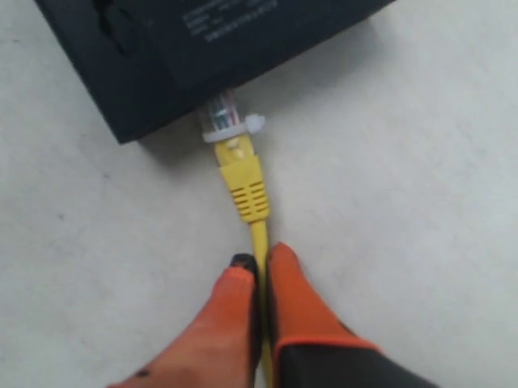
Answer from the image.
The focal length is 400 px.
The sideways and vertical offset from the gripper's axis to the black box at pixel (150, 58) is 26 mm left and 67 mm up.
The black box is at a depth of 92 mm.
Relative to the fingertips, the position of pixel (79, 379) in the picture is lower.
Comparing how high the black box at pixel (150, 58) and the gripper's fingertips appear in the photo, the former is higher.
